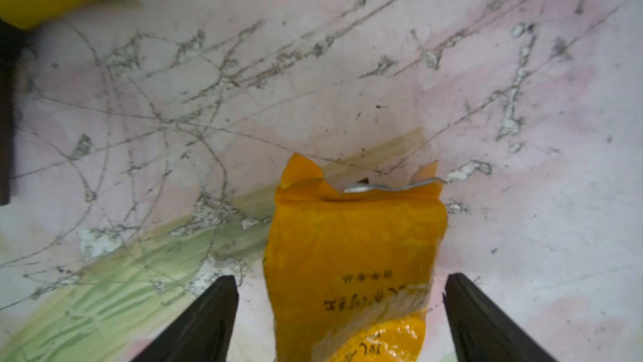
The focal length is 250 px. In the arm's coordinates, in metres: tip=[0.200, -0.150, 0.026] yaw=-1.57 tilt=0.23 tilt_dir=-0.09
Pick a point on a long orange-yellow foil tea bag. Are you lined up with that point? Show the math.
Long orange-yellow foil tea bag: at (351, 249)
Where the gripper would land: (341, 289)
Gap right in the image ≈ 0.003 m
Gap up in the image ≈ 0.026 m
Image right, in the arm's axes = (cos(yaw), sin(yaw)) = (cos(-1.57), sin(-1.57)) = (0.001, -1.000)
Image up, in the arm's axes = (-sin(yaw), cos(yaw)) = (1.000, 0.001)
Move = gap right × image right + gap up × image up = 0.003 × (0.001, -1.000) + 0.026 × (1.000, 0.001) = (0.026, -0.003) m
Target = tip + move = (0.200, -0.150) + (0.026, -0.003) = (0.226, -0.153) m
Distance to move = √(0.026² + (-0.003)²) = 0.026 m
Lined up (within 0.02 m)? 0.026 ≥ 0.02, so no
